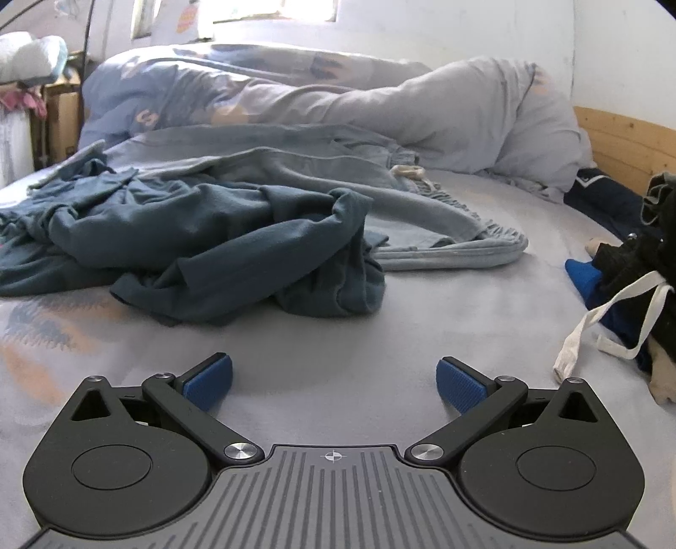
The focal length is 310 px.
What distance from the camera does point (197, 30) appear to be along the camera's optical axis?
82.1cm

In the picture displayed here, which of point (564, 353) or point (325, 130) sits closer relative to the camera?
point (564, 353)

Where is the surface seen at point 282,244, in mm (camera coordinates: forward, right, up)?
(159, -27, 21)

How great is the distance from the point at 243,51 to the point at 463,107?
1.953 ft

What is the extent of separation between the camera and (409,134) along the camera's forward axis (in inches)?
23.69

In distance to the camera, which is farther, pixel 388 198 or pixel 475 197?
pixel 475 197

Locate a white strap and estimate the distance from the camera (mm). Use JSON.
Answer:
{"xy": [597, 314], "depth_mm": 186}

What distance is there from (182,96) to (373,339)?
67.7 centimetres

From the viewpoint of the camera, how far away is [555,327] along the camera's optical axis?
0.197m

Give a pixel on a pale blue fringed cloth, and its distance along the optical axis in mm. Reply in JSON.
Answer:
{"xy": [423, 228], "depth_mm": 311}

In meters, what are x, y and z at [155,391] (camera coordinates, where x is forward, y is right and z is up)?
(0.076, -0.051, -0.030)

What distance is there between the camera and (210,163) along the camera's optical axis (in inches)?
14.78

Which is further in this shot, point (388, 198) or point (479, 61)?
point (479, 61)

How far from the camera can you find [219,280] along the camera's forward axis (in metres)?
0.155

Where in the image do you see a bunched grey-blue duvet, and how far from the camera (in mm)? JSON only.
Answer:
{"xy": [380, 97], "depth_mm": 560}

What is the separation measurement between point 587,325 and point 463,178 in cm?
56.1

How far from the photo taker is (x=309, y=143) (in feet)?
1.792

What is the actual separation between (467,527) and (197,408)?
6.7cm

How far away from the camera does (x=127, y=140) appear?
51.3 centimetres

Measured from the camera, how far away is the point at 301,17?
91.9 cm
